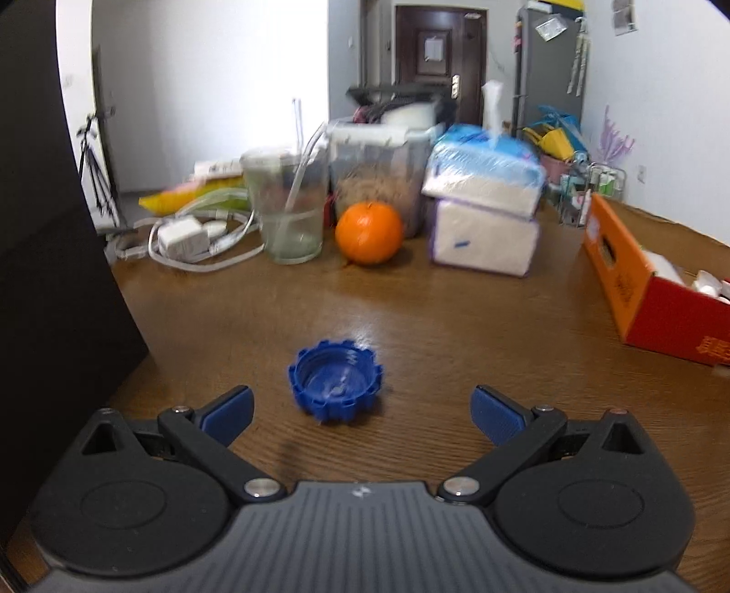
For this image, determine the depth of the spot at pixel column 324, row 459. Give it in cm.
16.7 cm

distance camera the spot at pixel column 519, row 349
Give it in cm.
23.3 cm

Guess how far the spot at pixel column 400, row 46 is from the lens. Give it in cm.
346.3 cm

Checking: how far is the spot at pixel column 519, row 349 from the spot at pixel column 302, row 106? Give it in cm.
258.3 cm

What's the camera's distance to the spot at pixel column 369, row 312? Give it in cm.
27.0 cm

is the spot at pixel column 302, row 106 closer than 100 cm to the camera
no

